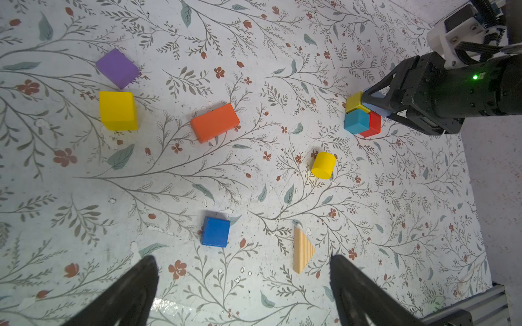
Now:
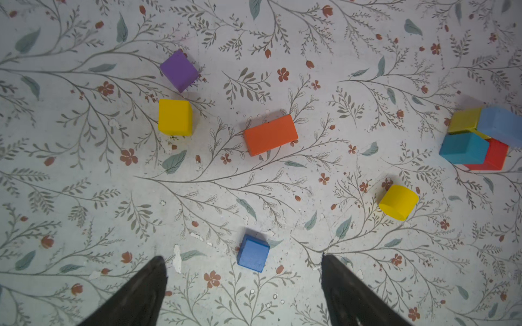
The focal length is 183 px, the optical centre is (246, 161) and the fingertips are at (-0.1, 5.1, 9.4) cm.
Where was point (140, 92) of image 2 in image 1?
[74, 90]
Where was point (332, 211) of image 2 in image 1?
[278, 182]
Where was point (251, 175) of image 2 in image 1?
[203, 160]
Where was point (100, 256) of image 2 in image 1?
[33, 277]
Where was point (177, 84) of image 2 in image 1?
[116, 81]
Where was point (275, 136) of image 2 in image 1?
[221, 123]
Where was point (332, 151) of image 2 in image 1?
[270, 133]
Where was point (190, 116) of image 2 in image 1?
[135, 110]
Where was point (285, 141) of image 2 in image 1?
[230, 127]
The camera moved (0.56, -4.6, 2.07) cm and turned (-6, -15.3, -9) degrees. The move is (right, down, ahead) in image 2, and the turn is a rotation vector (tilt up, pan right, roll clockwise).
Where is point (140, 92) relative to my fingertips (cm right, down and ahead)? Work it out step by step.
Same point in image 1: (74, 90)
Lens distortion: small
With the camera's turn undone = (74, 90) rotated by (6, 15.3, 9) degrees = (155, 62)
Parallax in y = 62 − 92 = -30 px
Pixels from centre = 62 − 161 = -99 px
Depth = (focal length × move down − pixels from centre × move ahead) ÷ parallax = (183 × (-4.6) − (-99) × 2.07) ÷ (-30) = (-841.8 − (-204.93)) ÷ (-30) = -636.87 ÷ (-30) = 21.2 cm
Right of the camera ≈ -12.1 cm
Down from the camera ≈ -7.5 cm
Offset = (right, down, depth) − fingertips = (-12.1, -7.5, 21.2) − (-0.1, 5.1, 9.4) = (-12.0, -12.6, 11.8) cm
Between the fingers? no
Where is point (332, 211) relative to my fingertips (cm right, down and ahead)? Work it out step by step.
Same point in image 1: (278, 182)
Lens distortion: small
With the camera's turn undone = (278, 182) rotated by (6, 15.3, 9) degrees = (329, 173)
Parallax in y = 173 − 211 = -38 px
Pixels from centre = 173 − 161 = 12 px
Depth = (focal length × move down − pixels from centre × move ahead) ÷ parallax = (183 × (-4.6) − 12 × 2.07) ÷ (-38) = (-841.8 − 24.84) ÷ (-38) = -866.64 ÷ (-38) = 22.8 cm
Right of the camera ≈ 10.8 cm
Down from the camera ≈ 5.9 cm
Offset = (right, down, depth) − fingertips = (10.8, 5.9, 22.8) − (-0.1, 5.1, 9.4) = (10.9, 0.8, 13.4) cm
Between the fingers? no
